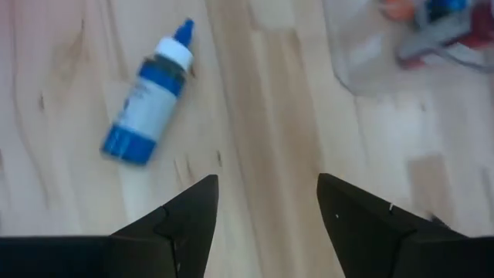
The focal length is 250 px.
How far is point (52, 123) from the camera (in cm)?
19.1
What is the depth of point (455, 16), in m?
0.20
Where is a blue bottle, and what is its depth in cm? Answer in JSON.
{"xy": [147, 101], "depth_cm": 17.3}
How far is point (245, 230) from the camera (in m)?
0.21
